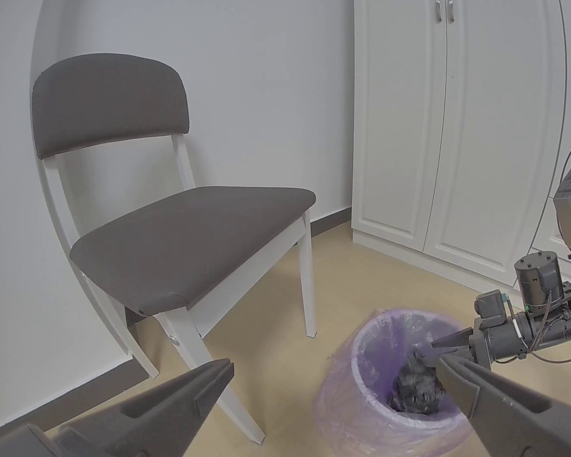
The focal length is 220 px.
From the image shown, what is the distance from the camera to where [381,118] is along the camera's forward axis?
0.803 m

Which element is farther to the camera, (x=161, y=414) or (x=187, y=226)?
(x=187, y=226)

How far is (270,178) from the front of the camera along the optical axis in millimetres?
985

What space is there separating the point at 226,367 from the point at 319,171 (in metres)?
1.142

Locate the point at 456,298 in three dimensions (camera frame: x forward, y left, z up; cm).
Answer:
(64.8, -63.6, -25.6)

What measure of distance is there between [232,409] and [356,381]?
0.195 metres

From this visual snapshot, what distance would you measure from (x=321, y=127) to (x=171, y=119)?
0.762m

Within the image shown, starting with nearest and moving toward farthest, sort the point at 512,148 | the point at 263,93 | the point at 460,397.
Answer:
1. the point at 460,397
2. the point at 512,148
3. the point at 263,93

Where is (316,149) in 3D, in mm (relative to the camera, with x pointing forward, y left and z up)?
(1098, -147, 403)

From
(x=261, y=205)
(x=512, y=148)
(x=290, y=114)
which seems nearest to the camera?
(x=261, y=205)

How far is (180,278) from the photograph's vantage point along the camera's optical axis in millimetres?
199

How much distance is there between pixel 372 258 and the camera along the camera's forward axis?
98.5 centimetres

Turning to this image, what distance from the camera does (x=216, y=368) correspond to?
81 millimetres

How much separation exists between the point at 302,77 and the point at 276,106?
0.669 ft

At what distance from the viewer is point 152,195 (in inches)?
27.90

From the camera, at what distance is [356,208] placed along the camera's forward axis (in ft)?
3.438

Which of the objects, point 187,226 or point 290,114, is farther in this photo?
point 290,114

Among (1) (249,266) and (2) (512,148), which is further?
(2) (512,148)

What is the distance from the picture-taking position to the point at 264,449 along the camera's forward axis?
0.333 metres

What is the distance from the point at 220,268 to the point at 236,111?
763mm

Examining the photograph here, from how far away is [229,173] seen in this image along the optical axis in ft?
2.843

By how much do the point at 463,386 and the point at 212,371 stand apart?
0.308 feet

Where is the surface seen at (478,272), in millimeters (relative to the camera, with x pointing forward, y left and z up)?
(632, -728, -152)
